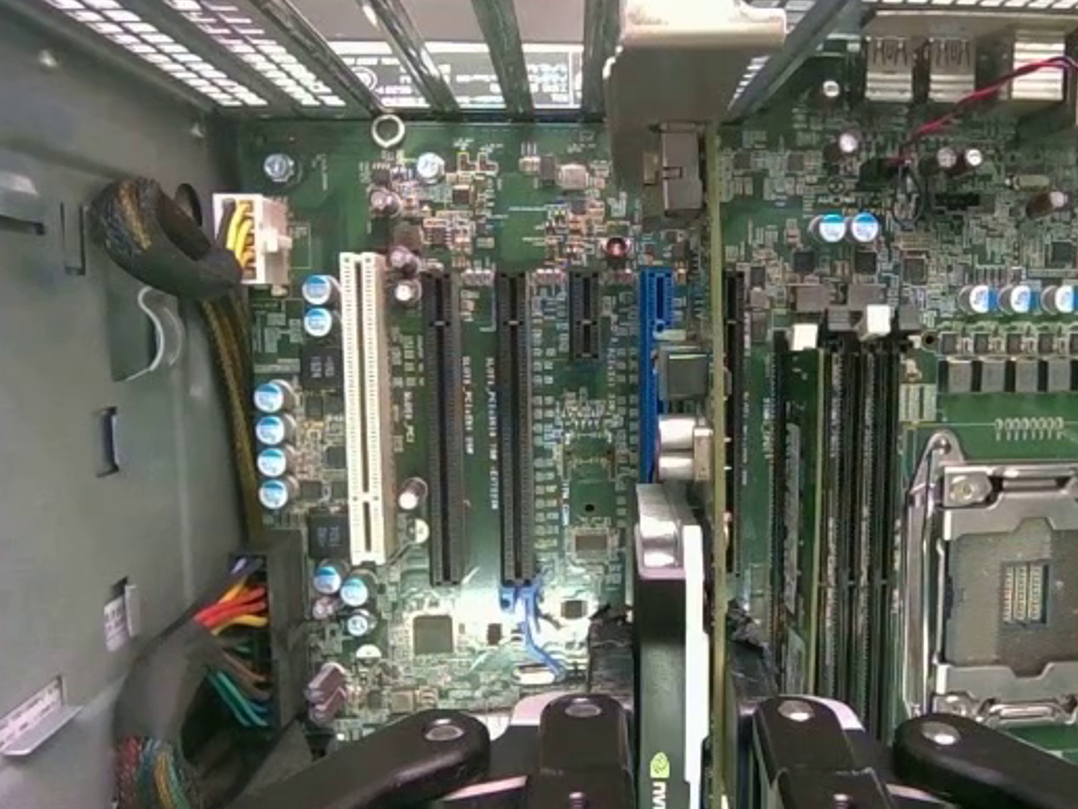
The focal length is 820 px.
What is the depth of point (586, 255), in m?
0.237
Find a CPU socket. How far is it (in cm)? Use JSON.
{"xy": [1022, 561], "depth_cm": 25.4}
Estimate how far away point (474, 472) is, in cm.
24.0
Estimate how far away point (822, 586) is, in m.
0.249
